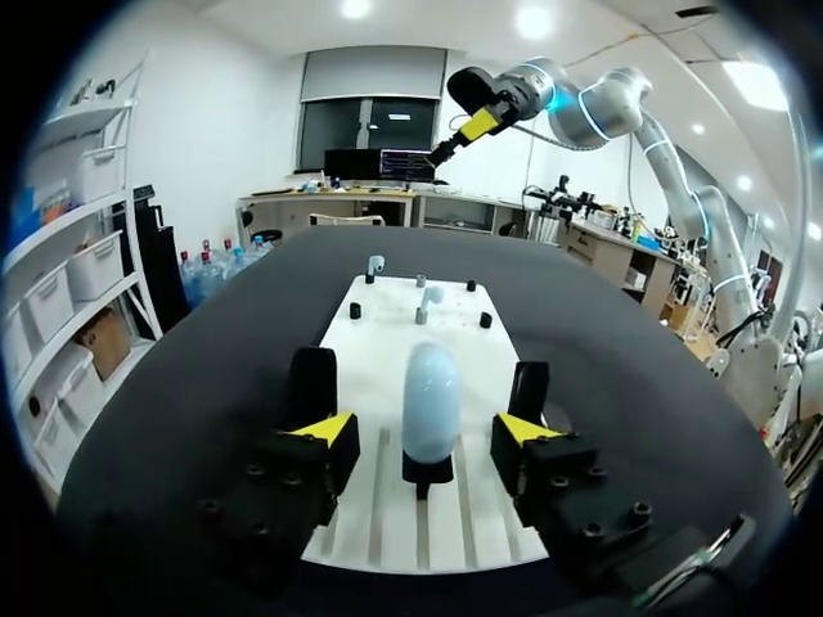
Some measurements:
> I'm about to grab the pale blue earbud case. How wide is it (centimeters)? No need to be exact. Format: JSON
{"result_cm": 2}
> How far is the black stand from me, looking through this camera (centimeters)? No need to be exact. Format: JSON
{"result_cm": 10}
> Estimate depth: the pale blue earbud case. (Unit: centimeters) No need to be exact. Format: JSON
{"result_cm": 10}
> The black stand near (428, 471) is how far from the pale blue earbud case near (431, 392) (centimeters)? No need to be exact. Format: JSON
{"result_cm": 3}
